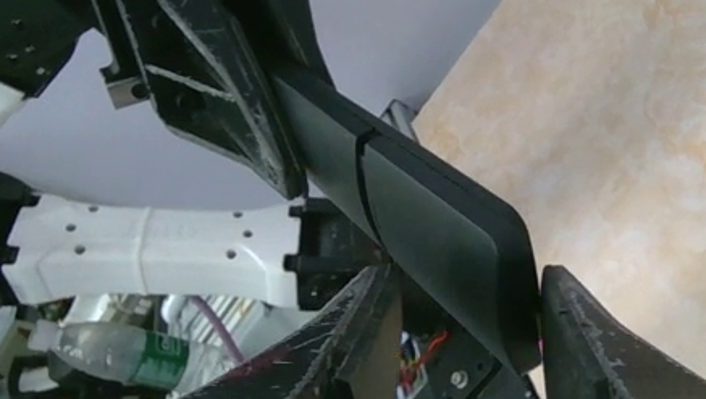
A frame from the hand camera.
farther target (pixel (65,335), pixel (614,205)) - Pixel (65,335)
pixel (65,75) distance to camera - 0.75 m
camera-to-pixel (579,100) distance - 0.56 m
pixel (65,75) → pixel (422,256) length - 0.68 m
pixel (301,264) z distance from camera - 0.52 m
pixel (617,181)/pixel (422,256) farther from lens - Pixel (617,181)
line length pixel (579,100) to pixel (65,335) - 0.64 m
